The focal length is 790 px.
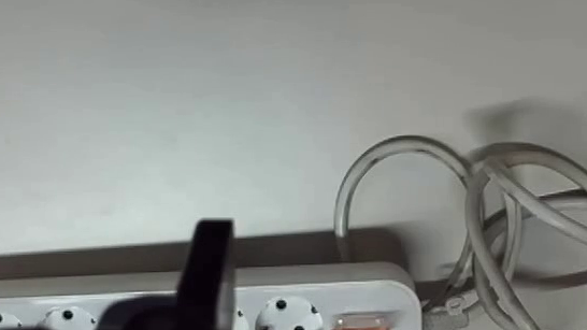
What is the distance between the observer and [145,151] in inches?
18.66

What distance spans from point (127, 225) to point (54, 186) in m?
0.049

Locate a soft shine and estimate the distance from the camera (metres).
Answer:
(104, 140), 0.472 metres

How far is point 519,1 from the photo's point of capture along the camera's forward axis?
18.32 inches

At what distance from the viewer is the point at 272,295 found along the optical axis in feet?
1.456

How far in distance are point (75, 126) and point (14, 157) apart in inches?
1.63

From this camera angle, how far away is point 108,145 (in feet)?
1.550

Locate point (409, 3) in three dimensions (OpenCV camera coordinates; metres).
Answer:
(0.068, -0.095, 0.463)

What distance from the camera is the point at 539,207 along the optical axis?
1.353 feet

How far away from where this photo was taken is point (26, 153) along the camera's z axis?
0.472 metres

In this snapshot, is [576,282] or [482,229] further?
[576,282]

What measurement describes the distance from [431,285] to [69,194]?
0.755ft

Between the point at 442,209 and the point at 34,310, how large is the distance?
24.8cm

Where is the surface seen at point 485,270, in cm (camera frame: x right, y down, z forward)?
(10.9, 6.0, 44.6)

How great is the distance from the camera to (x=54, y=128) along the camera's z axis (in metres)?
0.469

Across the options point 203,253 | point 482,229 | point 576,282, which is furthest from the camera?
point 576,282

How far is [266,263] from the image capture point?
49.0cm

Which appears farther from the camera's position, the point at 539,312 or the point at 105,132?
the point at 539,312
